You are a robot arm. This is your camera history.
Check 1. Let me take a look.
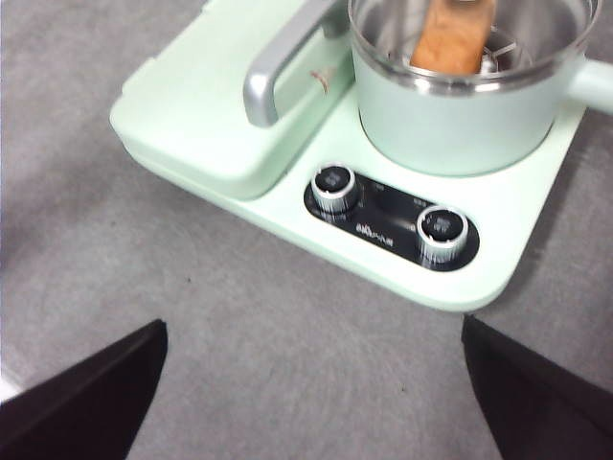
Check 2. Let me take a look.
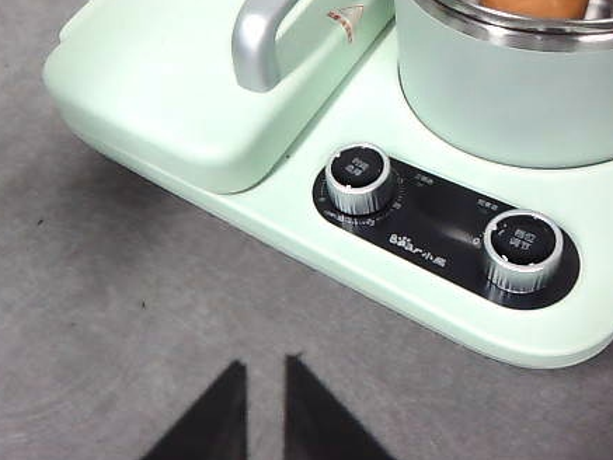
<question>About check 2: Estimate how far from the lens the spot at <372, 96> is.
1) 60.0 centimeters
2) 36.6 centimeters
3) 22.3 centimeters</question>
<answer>2)</answer>
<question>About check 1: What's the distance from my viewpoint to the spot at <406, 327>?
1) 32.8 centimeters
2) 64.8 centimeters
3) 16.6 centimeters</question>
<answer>1)</answer>
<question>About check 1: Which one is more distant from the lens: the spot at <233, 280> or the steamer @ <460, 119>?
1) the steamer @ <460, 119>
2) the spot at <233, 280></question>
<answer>2)</answer>
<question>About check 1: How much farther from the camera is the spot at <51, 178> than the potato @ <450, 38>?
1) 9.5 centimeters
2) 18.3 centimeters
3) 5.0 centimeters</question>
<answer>2)</answer>
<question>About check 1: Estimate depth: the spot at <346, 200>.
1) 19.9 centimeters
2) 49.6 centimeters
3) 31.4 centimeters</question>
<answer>3)</answer>
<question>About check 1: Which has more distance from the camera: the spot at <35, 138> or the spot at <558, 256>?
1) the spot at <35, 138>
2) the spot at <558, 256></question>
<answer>1)</answer>
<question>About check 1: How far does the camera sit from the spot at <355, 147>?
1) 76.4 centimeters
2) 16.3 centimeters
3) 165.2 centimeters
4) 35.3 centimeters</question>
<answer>4)</answer>
